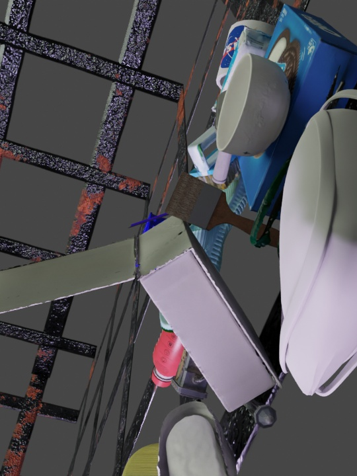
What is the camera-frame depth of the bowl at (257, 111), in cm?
62.9
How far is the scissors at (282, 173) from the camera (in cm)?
58.6
